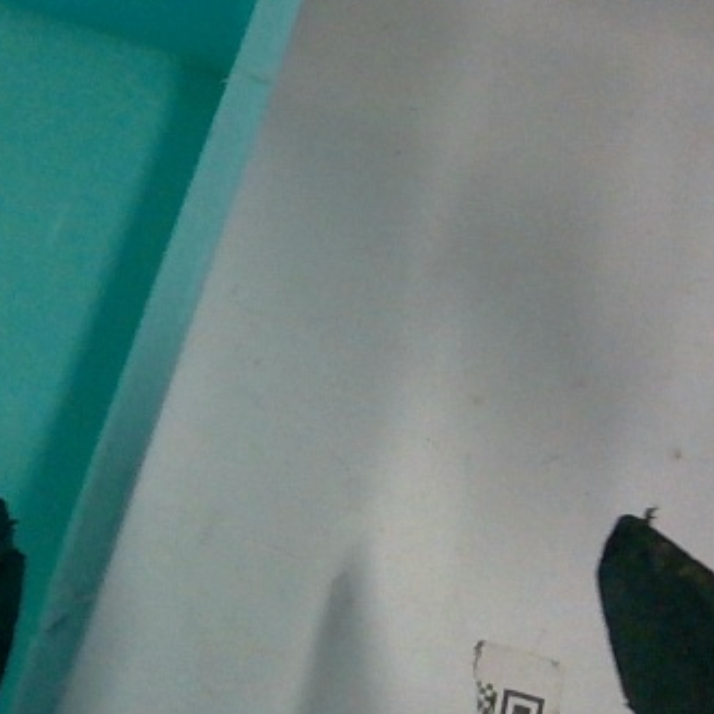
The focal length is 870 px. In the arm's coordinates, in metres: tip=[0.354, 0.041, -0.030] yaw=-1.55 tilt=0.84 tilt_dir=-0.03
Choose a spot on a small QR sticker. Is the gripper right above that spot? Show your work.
Small QR sticker: at (517, 699)
Spot straight below the gripper: (255, 562)
Offset right in the image ≈ 0.050 m
Offset up in the image ≈ -0.024 m
Image right, in the arm's axes = (cos(yaw), sin(yaw)) = (cos(-1.55), sin(-1.55)) = (0.021, -1.000)
Image up, in the arm's axes = (-sin(yaw), cos(yaw)) = (1.000, 0.021)
Move = offset right × image right + offset up × image up = 0.050 × (0.021, -1.000) + (-0.024) × (1.000, 0.021) = (-0.023, -0.051) m
Target = tip + move = (0.354, 0.041) + (-0.023, -0.051) = (0.331, -0.010) m
Length of the move = √((-0.023)² + (-0.051)²) = 0.056 m
Lined up (within 0.02 m)? 0.056 ≥ 0.02, so no
